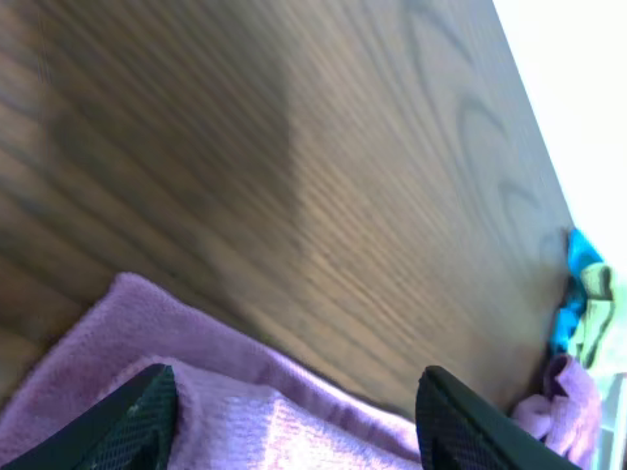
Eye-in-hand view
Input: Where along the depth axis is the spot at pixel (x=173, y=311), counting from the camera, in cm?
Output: 14.8 cm.
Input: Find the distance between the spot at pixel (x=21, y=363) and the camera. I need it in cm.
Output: 11.5 cm.
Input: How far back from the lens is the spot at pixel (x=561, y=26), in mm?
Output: 351 mm.
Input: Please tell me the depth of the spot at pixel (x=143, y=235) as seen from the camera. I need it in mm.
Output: 139 mm.
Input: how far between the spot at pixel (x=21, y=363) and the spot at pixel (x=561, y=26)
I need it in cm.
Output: 42.2 cm.
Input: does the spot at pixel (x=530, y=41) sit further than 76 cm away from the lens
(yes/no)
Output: No.
